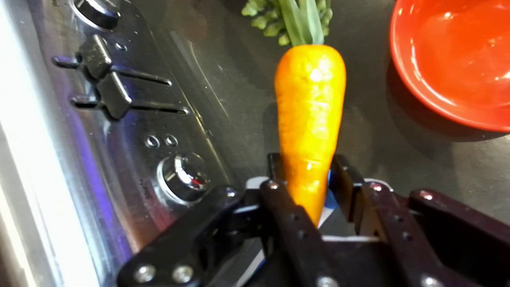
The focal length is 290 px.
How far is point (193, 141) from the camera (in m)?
0.253
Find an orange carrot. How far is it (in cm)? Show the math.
Position in the image: (310, 70)
Opposite edges: (279, 130), (337, 137)
Span in the image = sqrt((337 - 279)^2 + (137 - 130)^2) = 58 px
Actual span: about 3.3 cm
Depth = focal length * actual span / span in the image = 290 * 3.3 / 58 = 16.5 cm
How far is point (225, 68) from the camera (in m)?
0.316
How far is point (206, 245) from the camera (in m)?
0.102
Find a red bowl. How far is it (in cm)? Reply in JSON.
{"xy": [448, 33], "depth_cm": 23.2}
